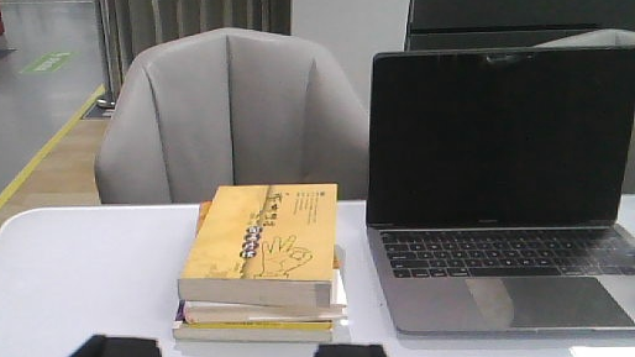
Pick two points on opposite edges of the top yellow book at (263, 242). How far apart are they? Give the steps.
True size ≈ 14.4 cm
Edges: (196, 240), (334, 246)
Size in the image = √((334 - 196)² + (246 - 240)²) = 138 px
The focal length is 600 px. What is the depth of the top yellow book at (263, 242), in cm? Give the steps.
Distance = focal length · true size / size in the image = 600 · 14.4 / 138 = 62.6 cm
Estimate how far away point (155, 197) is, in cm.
107.3
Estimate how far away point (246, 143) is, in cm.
110.0
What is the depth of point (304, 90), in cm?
105.3
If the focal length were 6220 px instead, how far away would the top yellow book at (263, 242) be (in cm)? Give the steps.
Distance = focal length · true size / size in the image = 6220 · 14.4 / 138 = 649.0 cm
